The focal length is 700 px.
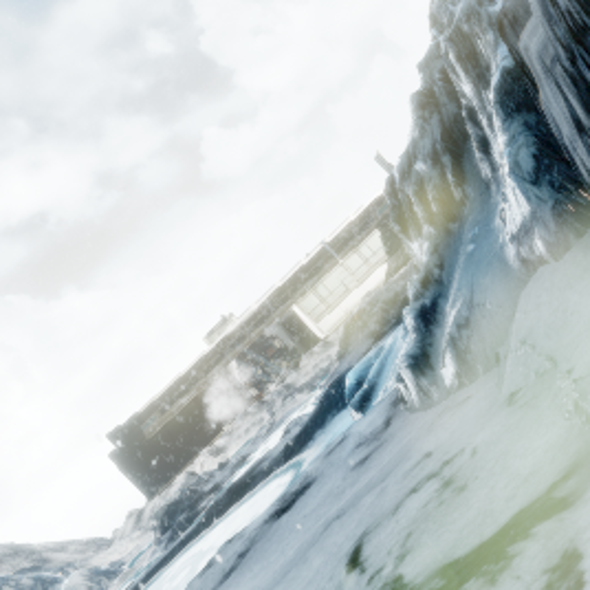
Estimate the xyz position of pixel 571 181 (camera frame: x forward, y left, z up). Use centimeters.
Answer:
(762, -318, 131)

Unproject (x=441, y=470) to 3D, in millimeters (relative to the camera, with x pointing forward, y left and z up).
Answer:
(6865, -1484, -1745)

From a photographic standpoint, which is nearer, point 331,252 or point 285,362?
point 331,252

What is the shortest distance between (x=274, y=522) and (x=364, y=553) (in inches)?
221

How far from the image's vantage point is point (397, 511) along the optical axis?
6.83 metres

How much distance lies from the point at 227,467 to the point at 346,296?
16.9 metres

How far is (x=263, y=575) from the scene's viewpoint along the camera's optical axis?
33.6 ft

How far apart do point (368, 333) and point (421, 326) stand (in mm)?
16307

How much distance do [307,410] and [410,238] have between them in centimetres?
1745

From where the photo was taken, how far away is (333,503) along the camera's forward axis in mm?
10379

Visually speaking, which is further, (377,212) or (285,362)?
(285,362)

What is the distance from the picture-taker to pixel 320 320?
43.9m

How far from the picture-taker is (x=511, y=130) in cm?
816

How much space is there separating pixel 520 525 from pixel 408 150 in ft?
29.1

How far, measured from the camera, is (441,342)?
1013 centimetres

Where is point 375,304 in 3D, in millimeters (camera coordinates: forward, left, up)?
(27996, -3359, -395)

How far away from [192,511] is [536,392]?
21.3 m

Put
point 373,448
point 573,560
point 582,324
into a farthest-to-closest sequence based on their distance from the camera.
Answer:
point 373,448, point 582,324, point 573,560

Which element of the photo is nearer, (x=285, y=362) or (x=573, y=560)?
(x=573, y=560)

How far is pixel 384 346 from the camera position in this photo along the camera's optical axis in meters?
16.6

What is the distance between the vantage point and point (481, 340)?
9264 mm

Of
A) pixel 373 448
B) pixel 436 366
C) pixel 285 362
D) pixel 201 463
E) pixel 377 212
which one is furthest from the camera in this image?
pixel 285 362

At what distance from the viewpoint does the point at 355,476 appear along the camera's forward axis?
1059 cm
